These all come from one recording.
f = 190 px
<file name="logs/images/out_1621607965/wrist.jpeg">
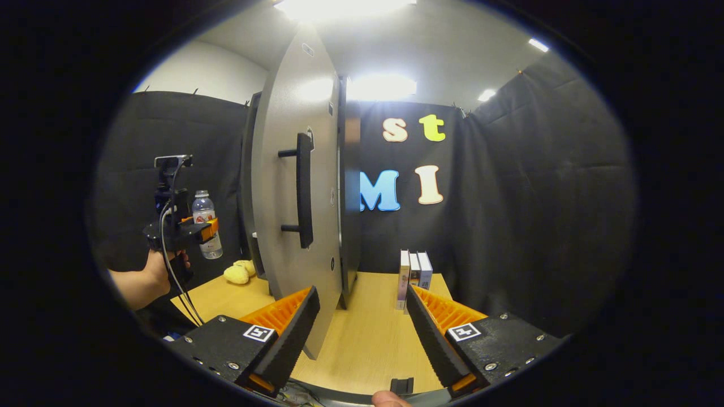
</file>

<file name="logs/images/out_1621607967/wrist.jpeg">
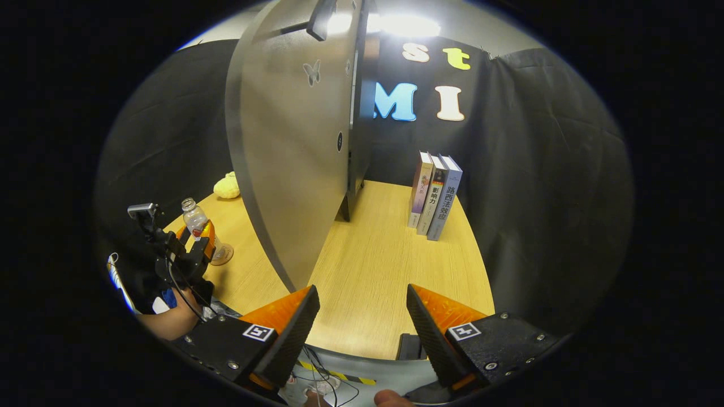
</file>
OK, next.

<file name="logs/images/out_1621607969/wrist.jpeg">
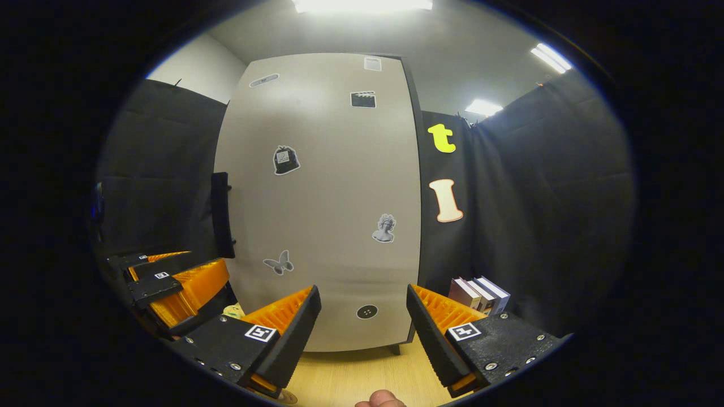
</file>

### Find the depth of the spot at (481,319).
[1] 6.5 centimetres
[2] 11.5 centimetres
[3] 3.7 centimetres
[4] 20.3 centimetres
[1]

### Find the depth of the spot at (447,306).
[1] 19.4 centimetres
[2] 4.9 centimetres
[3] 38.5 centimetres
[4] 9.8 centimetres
[4]

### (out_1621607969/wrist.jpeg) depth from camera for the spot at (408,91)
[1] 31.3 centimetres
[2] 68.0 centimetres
[1]

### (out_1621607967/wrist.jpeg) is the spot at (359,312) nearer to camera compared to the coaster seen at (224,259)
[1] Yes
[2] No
[1]

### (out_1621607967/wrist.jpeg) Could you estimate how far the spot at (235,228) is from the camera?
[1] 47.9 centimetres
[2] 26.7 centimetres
[1]

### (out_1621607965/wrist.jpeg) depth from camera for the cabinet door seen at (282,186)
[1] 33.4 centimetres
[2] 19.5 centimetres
[2]

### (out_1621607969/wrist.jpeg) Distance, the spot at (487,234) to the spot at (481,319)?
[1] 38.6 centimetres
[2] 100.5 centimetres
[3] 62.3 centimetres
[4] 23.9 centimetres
[2]

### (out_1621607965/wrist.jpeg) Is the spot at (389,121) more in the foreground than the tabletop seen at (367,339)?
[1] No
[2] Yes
[1]

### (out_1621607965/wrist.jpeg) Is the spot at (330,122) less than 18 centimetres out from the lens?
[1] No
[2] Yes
[1]

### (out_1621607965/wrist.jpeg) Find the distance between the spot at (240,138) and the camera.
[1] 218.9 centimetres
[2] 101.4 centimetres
[2]

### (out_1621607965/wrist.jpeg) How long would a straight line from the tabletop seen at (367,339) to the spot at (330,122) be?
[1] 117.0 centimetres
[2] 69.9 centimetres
[2]

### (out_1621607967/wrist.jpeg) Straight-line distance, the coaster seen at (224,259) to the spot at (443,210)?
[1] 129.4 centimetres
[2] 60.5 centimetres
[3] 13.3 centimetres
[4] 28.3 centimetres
[2]

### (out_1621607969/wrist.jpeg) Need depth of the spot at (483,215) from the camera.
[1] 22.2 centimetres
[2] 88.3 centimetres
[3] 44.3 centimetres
[2]

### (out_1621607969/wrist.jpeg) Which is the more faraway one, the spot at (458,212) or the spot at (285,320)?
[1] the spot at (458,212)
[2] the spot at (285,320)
[1]

